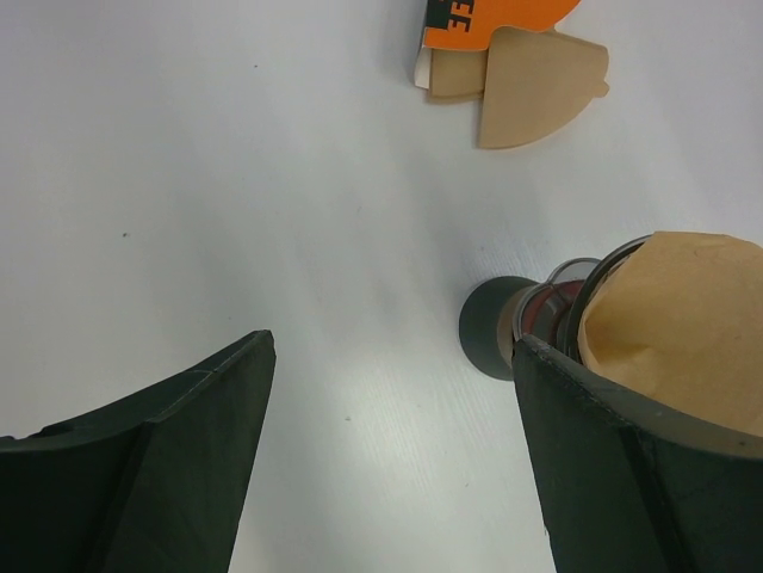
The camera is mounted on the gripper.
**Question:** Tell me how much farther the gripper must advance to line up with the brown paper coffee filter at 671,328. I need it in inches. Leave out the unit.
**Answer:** 2.3

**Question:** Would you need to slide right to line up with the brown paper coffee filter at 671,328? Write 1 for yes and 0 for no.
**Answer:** 1

